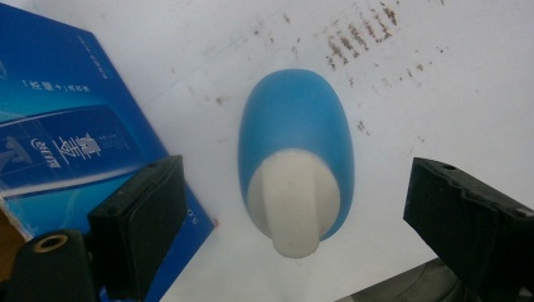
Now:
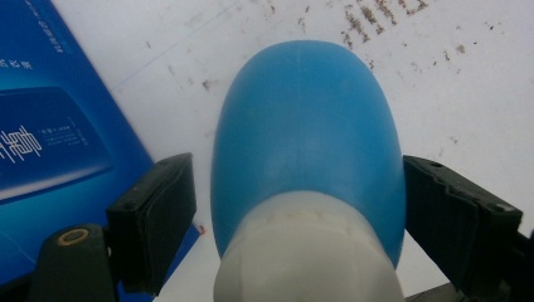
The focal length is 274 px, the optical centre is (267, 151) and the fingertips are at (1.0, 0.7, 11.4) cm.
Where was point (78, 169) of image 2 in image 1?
[124, 166]
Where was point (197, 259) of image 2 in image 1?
[211, 251]
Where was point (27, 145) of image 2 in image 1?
[91, 147]
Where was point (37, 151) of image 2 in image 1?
[97, 152]
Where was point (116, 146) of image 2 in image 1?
[148, 151]
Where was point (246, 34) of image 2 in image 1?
[251, 60]
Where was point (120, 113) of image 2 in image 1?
[149, 125]
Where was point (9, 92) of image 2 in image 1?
[77, 109]
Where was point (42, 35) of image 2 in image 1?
[93, 66]
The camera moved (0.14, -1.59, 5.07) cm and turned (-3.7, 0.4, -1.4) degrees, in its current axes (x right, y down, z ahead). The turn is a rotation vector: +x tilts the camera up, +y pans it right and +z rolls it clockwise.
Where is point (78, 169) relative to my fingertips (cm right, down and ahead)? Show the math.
Same point in image 1: (124, 166)
Lens distortion: small
Corrected for the turn = (124, 166) rotated by (3.7, -0.4, 1.4) degrees = (122, 145)
Disparity in x = 122 - 78 = 44 px
Pixels from centre = 122 - 267 = -145 px
Depth = (focal length × move right - pixels from centre × move ahead) / disparity = (274 × 0.14 - (-145) × 5.07) / 44 = (38.36 - (-735.15)) / 44 = 773.51 / 44 = 17.6 cm
Right of the camera = (x - centre x) × depth / focal length = (78 - 267) × 17.6 / 274 = -12.1 cm
Down from the camera = (y - centre y) × depth / focal length = (169 - 151) × 17.6 / 274 = 1.2 cm
Offset = (right, down, depth) - fingertips = (-12.1, 1.2, 17.6) - (1.0, 0.7, 11.4) = (-13.1, 0.5, 6.2) cm
Is that point where the fingertips would close? no
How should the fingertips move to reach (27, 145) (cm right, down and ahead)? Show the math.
Same point in image 1: (91, 147)
Lens distortion: small
Corrected for the turn = (91, 147) rotated by (3.7, -0.4, 1.4) degrees = (88, 125)
Disparity in x = 88 - 27 = 61 px
Pixels from centre = 88 - 267 = -179 px
Depth = (focal length × move right - pixels from centre × move ahead) / disparity = (274 × 0.14 - (-179) × 5.07) / 61 = (38.36 - (-907.53)) / 61 = 945.89 / 61 = 15.5 cm
Right of the camera = (x - centre x) × depth / focal length = (27 - 267) × 15.5 / 274 = -13.6 cm
Down from the camera = (y - centre y) × depth / focal length = (145 - 151) × 15.5 / 274 = -0.3 cm
Offset = (right, down, depth) - fingertips = (-13.6, -0.3, 15.5) - (1.0, 0.7, 11.4) = (-14.6, -1.0, 4.1) cm
Is that point where the fingertips would close? no
